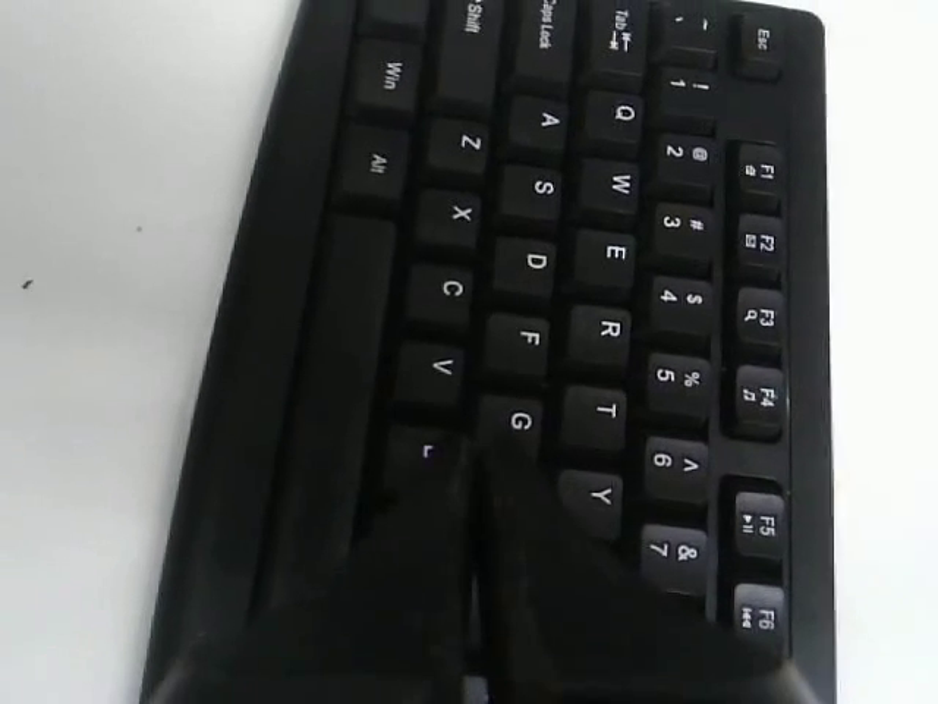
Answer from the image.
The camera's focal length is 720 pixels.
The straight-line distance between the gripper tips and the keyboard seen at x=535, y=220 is 7.8 cm.
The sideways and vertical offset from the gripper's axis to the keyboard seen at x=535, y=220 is 1.5 cm right and 3.6 cm up.
